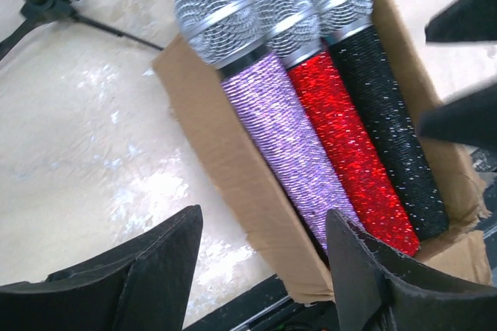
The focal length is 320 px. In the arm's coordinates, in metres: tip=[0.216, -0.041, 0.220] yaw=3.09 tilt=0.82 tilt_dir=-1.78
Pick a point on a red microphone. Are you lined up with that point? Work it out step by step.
Red microphone: at (289, 18)
Spot straight below the gripper: (248, 189)
Offset right in the image ~ 0.024 m
Offset up in the image ~ 0.115 m
Image right, in the arm's axes = (cos(yaw), sin(yaw)) = (cos(3.09), sin(3.09)) = (-0.999, 0.052)
Image up, in the arm's axes = (-sin(yaw), cos(yaw)) = (-0.052, -0.999)
Move = offset right * image right + offset up * image up = 0.024 * (-0.999, 0.052) + 0.115 * (-0.052, -0.999) = (-0.030, -0.114) m
Target = tip + move = (0.216, -0.041) + (-0.030, -0.114) = (0.186, -0.155) m
Length of the move = sqrt((-0.030)**2 + (-0.114)**2) = 0.118 m
Lined up (within 0.02 m)? 0.118 >= 0.02, so no
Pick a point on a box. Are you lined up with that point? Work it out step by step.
Box: at (232, 162)
Spot straight below the gripper: (248, 189)
Offset right in the image ~ -0.012 m
Offset up in the image ~ 0.019 m
Image right, in the arm's axes = (cos(yaw), sin(yaw)) = (cos(3.09), sin(3.09)) = (-0.999, 0.052)
Image up, in the arm's axes = (-sin(yaw), cos(yaw)) = (-0.052, -0.999)
Move = offset right * image right + offset up * image up = -0.012 * (-0.999, 0.052) + 0.019 * (-0.052, -0.999) = (0.011, -0.020) m
Target = tip + move = (0.216, -0.041) + (0.011, -0.020) = (0.227, -0.061) m
Length of the move = sqrt(0.011**2 + (-0.020)**2) = 0.023 m
Lined up (within 0.02 m)? 0.023 >= 0.02, so no
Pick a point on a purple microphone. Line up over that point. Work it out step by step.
Purple microphone: at (215, 6)
Spot straight below the gripper: (248, 189)
Offset right in the image ~ -0.024 m
Offset up in the image ~ 0.109 m
Image right, in the arm's axes = (cos(yaw), sin(yaw)) = (cos(3.09), sin(3.09)) = (-0.999, 0.052)
Image up, in the arm's axes = (-sin(yaw), cos(yaw)) = (-0.052, -0.999)
Move = offset right * image right + offset up * image up = -0.024 * (-0.999, 0.052) + 0.109 * (-0.052, -0.999) = (0.018, -0.110) m
Target = tip + move = (0.216, -0.041) + (0.018, -0.110) = (0.234, -0.151) m
Length of the move = sqrt(0.018**2 + (-0.110)**2) = 0.111 m
Lined up to begin with (within 0.02 m)? 0.111 >= 0.02, so no
